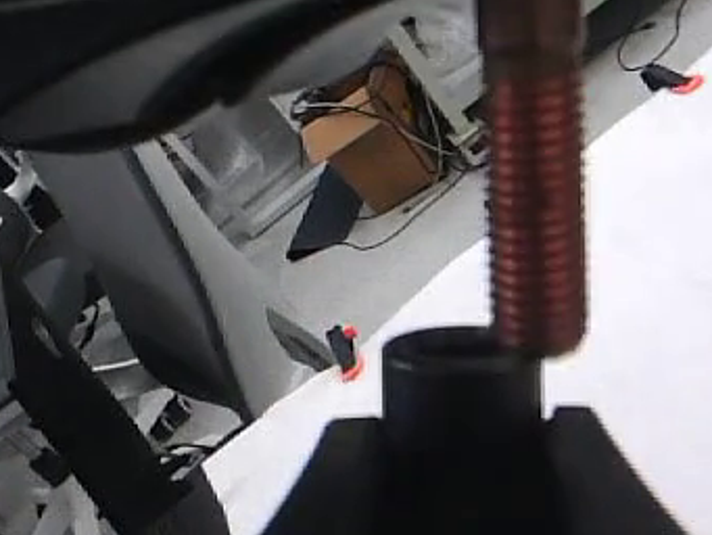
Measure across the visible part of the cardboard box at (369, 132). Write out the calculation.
Physical span ≈ 23.4 cm
Opposite edges: (341, 100), (419, 190)
Apparent span = √((419 − 341)² + (190 − 100)²) = 119 px
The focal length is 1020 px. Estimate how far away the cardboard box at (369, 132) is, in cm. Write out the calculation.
Distance = focal length × physical span / apparent span = 1020 × 23.4 / 119 = 200.6 cm
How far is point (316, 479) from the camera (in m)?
0.099
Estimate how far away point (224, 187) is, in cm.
255.2
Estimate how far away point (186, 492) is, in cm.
67.7
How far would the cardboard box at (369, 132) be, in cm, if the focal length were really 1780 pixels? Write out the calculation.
Distance = focal length × physical span / apparent span = 1780 × 23.4 / 119 = 350.0 cm
